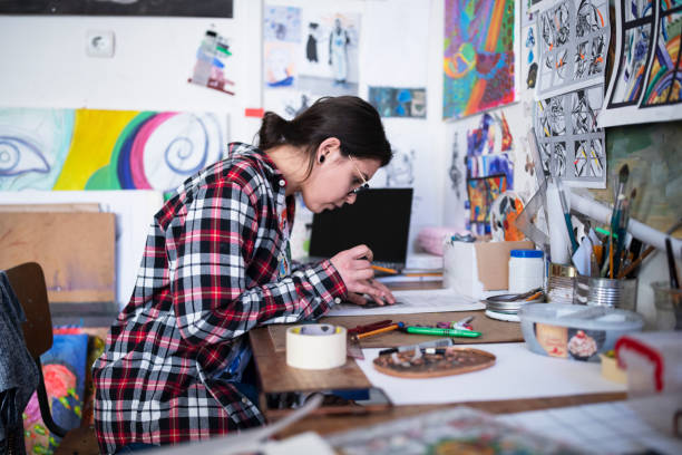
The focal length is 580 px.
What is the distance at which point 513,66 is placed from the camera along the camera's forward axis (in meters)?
1.50

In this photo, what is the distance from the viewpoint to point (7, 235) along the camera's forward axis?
6.22 feet

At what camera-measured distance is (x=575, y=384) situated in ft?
2.42

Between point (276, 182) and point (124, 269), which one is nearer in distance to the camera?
point (276, 182)

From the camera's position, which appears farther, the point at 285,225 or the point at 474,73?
the point at 474,73

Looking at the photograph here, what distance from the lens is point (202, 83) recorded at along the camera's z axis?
200 cm

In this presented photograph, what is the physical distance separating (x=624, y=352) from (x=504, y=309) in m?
0.45

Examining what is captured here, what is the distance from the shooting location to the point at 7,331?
1.16 m

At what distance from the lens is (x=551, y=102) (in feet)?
4.29

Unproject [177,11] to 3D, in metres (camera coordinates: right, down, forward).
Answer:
(-0.55, -0.73, 1.96)

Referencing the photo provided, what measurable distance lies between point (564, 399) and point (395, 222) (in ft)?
3.69

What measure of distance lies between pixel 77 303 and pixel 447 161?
1.35 m

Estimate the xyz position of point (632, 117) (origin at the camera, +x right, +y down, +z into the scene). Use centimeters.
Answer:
(51, -19, 100)

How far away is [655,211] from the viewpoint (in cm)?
96

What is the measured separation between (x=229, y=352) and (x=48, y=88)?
1361 mm

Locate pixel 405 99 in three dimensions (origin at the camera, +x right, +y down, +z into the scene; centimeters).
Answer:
(23, -46, 207)

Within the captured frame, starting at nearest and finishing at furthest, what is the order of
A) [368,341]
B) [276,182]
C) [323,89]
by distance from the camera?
[368,341]
[276,182]
[323,89]

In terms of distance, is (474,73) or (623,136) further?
(474,73)

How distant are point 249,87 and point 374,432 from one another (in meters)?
1.63

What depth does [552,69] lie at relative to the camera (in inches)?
51.3

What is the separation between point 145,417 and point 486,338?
0.61 metres

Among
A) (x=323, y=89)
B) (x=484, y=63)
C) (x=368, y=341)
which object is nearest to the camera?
(x=368, y=341)

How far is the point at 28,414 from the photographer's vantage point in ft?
5.91
